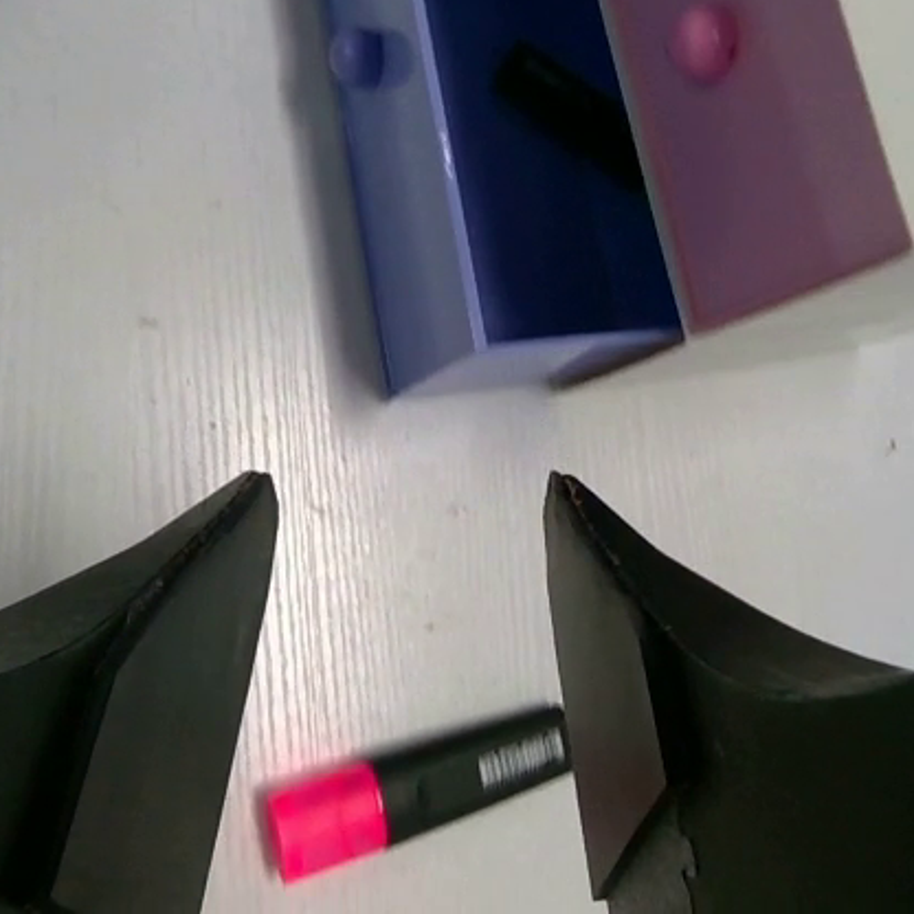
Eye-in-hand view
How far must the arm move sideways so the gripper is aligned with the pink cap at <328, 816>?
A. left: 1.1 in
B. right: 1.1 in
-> A.
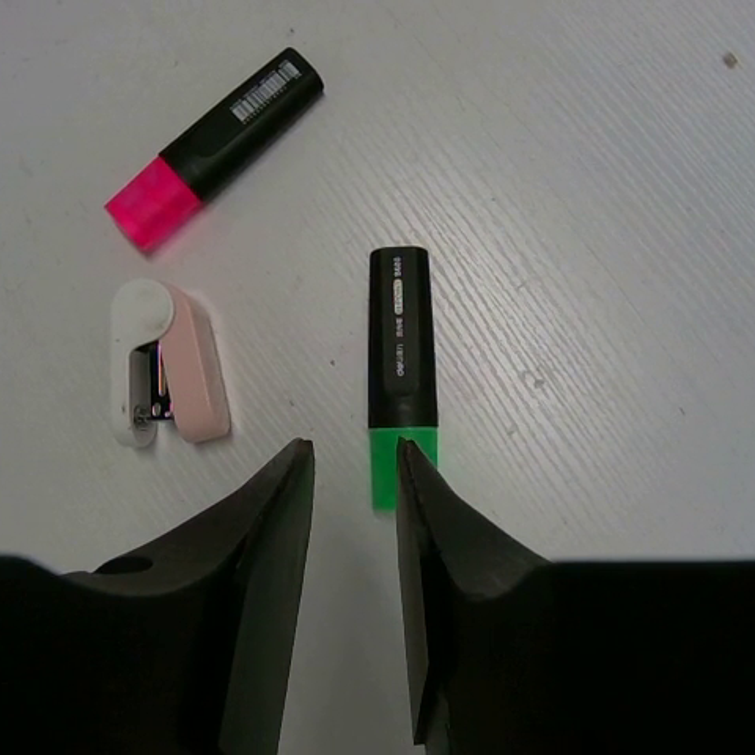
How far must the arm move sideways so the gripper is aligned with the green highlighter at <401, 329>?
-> Right: 0.6 in.
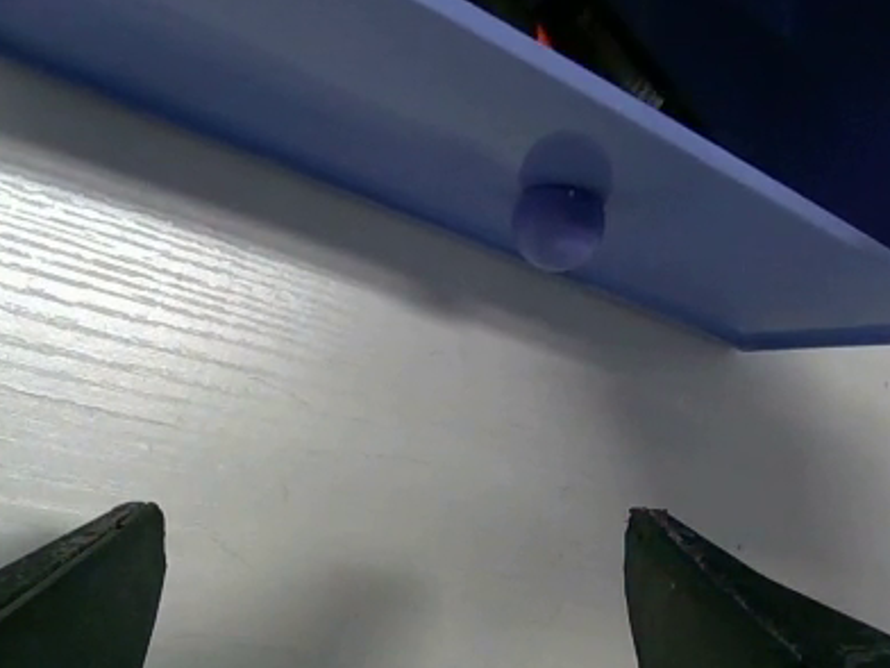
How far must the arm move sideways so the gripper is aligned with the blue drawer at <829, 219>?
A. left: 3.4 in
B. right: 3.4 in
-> B.
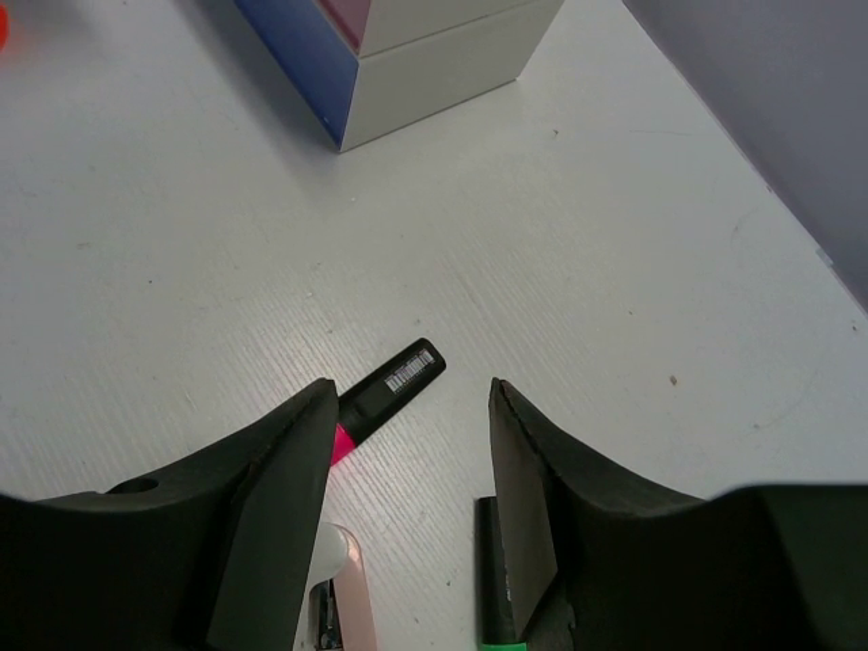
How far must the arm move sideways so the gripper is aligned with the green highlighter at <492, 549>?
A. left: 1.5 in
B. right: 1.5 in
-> B.
